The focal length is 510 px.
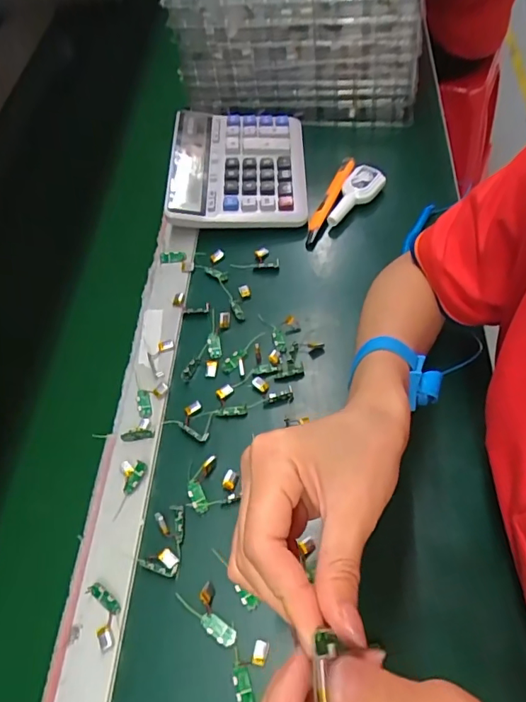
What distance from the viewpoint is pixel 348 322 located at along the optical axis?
0.498m

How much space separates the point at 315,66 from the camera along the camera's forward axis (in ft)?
1.992

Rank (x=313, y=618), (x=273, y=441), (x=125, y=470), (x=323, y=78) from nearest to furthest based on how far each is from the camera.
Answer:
(x=313, y=618) → (x=273, y=441) → (x=125, y=470) → (x=323, y=78)

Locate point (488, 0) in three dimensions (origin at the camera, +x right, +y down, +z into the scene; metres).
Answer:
(0.429, -0.668, 0.943)

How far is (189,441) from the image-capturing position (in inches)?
17.58

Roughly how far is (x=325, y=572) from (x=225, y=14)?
59.7cm

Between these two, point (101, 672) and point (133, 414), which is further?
point (133, 414)

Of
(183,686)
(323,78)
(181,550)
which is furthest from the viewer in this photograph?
(323,78)

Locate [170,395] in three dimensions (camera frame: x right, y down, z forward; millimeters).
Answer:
(-87, 42, 484)

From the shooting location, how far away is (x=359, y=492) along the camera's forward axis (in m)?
0.226

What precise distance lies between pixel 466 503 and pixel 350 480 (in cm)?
22.2

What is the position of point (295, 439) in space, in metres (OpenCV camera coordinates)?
(0.015, 0.041, 0.232)

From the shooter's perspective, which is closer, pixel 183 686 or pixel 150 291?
pixel 183 686

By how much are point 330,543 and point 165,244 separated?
1.453ft

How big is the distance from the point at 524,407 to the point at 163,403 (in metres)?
0.305

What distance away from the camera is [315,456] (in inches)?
8.89

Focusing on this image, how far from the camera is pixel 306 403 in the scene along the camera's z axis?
0.460 meters

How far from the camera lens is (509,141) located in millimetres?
1624

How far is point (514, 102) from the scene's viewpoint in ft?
5.067

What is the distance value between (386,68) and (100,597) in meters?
0.619

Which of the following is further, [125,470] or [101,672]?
[125,470]

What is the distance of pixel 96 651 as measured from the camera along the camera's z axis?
14.65 inches

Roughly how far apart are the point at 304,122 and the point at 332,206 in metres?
0.159
